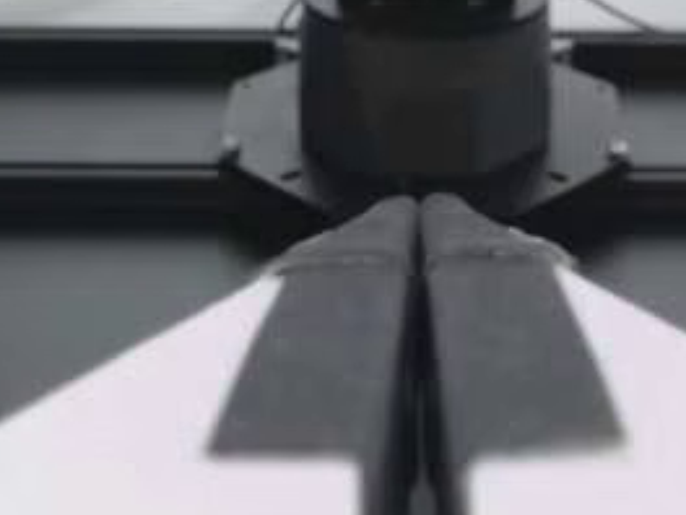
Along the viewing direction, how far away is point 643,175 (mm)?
I'd say 803 millimetres.
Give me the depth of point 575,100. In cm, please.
Around 85.2 centimetres.
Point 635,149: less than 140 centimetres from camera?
Yes
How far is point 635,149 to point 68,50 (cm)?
approx 33.2 centimetres
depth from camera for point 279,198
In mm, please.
It's about 795 millimetres away.
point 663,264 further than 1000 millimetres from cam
No
